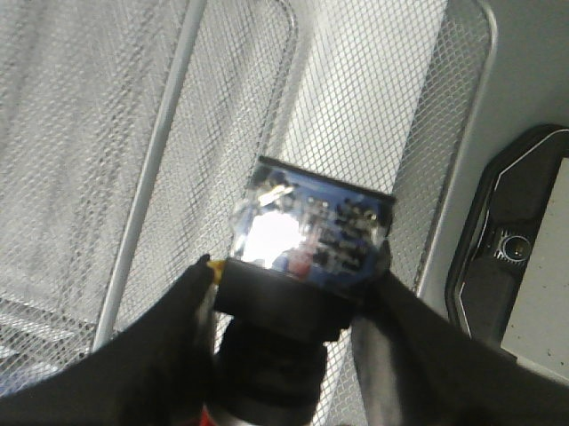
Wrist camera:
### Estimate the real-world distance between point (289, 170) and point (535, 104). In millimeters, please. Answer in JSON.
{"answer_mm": 1141}

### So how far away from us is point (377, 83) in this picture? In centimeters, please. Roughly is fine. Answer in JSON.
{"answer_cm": 32}

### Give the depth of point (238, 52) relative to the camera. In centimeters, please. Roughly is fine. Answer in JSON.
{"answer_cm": 33}

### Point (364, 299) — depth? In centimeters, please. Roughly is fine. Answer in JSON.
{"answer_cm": 11}

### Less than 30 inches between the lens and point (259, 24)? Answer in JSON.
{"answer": true}

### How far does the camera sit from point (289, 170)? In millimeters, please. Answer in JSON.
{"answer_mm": 107}

